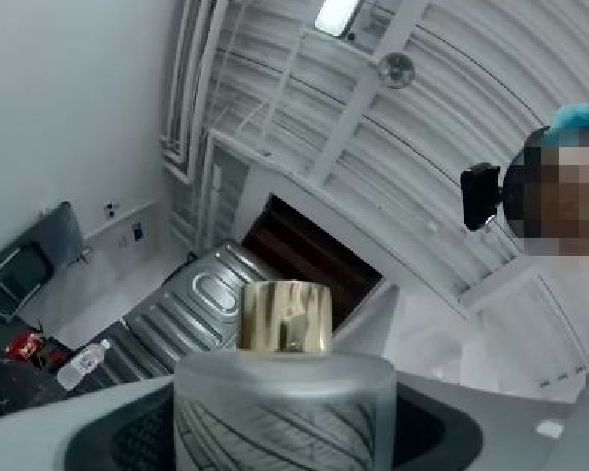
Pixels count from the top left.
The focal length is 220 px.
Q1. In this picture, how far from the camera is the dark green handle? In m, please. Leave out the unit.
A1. not visible

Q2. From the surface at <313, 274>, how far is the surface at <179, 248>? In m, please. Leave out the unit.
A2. 2.47

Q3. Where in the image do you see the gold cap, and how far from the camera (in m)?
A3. <287, 318>, 0.09 m

